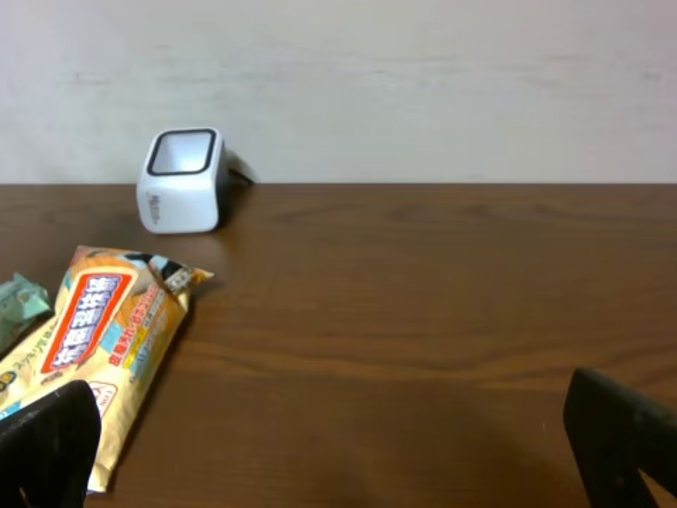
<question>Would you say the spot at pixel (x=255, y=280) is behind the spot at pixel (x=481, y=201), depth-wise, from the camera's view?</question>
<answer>no</answer>
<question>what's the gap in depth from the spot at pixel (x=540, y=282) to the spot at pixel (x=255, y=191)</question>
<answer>0.20 m</answer>
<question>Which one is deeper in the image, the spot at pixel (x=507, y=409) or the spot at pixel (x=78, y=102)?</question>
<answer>the spot at pixel (x=78, y=102)</answer>
